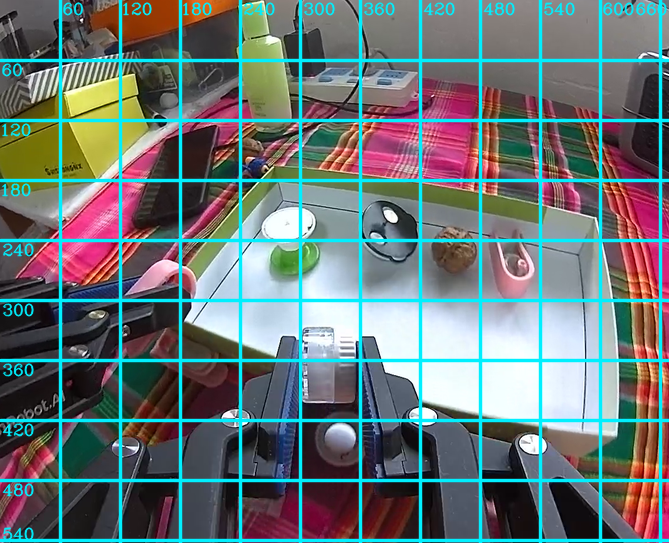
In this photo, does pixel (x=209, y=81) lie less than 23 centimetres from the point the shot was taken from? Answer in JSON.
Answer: {"result": false}
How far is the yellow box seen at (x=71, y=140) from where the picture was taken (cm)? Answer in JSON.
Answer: {"result_cm": 34.4}
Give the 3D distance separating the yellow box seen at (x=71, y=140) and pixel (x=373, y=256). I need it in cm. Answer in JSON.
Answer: {"result_cm": 40.1}
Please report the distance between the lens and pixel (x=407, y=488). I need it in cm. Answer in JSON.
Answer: {"result_cm": 6.7}
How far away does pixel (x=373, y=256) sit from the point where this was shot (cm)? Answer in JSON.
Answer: {"result_cm": 23.9}
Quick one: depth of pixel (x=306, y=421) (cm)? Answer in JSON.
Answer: {"result_cm": 17.1}
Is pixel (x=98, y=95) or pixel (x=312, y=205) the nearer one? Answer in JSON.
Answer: {"result": "pixel (x=312, y=205)"}
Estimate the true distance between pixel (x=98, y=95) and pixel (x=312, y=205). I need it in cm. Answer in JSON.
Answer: {"result_cm": 35.0}
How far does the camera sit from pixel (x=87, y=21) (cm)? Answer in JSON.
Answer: {"result_cm": 49.3}
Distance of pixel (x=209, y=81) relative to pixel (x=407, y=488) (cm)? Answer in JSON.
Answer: {"result_cm": 65.7}
